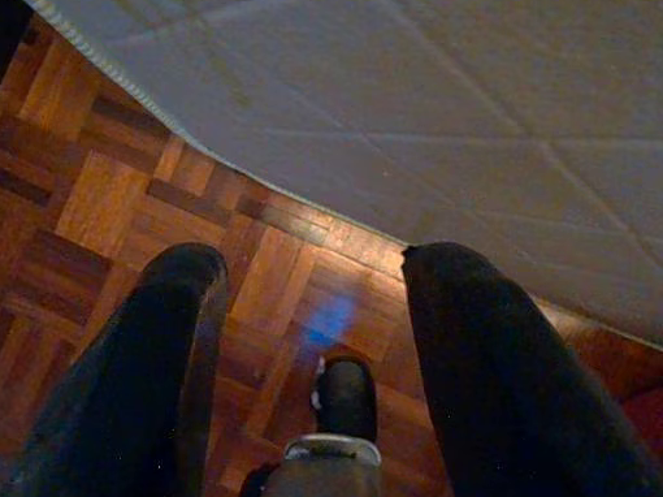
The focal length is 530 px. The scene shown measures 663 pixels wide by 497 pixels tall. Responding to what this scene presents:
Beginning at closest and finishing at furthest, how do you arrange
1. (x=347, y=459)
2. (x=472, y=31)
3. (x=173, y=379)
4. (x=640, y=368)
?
1. (x=173, y=379)
2. (x=472, y=31)
3. (x=347, y=459)
4. (x=640, y=368)

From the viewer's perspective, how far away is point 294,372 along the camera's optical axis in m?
0.679

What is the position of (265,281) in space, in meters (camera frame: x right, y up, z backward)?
(-0.085, -0.042, -0.678)

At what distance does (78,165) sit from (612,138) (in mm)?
681

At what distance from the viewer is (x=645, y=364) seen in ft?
2.052

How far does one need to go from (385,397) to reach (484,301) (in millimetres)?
623

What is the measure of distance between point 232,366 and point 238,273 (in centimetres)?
11.9

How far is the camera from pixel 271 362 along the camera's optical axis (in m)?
0.680

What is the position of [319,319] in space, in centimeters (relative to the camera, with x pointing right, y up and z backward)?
(-1.6, -9.0, -67.6)

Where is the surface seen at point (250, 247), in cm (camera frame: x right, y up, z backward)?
(-10.5, 0.1, -67.8)

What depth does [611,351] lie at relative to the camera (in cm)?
64.1

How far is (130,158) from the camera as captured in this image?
2.247 feet

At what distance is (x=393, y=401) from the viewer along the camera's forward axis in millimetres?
671

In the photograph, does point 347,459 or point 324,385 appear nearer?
point 347,459

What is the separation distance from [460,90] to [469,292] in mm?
109

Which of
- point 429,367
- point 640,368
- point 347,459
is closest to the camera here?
point 429,367

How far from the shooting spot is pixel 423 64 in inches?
6.45

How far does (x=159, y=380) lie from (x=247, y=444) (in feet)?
2.195

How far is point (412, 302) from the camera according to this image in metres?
0.114

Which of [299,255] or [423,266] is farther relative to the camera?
[299,255]

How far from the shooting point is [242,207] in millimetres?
677

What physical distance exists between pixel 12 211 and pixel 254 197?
332 mm

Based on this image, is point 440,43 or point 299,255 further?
point 299,255
